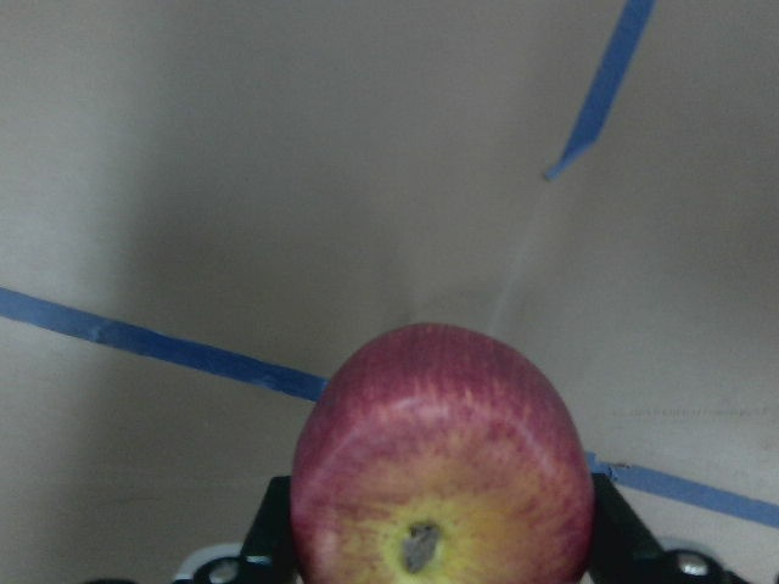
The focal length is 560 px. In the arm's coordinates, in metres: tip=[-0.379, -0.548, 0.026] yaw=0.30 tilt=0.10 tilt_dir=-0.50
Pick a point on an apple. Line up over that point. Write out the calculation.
Apple: pixel (440, 465)
Where the gripper would land: (436, 496)
Offset right in the image ≈ -0.003 m
Offset up in the image ≈ 0.026 m
Image right, in the arm's axes = (cos(yaw), sin(yaw)) = (cos(0.30), sin(0.30)) = (0.955, 0.296)
Image up, in the arm's axes = (-sin(yaw), cos(yaw)) = (-0.296, 0.955)
Move = offset right * image right + offset up * image up = -0.003 * (0.955, 0.296) + 0.026 * (-0.296, 0.955) = (-0.011, 0.024) m
New position = tip + move = (-0.379, -0.548) + (-0.011, 0.024) = (-0.390, -0.524) m
Distance to move = sqrt((-0.011)^2 + 0.024^2) = 0.026 m
Lined up to begin with (within 0.02 m)? 0.026 >= 0.02, so no
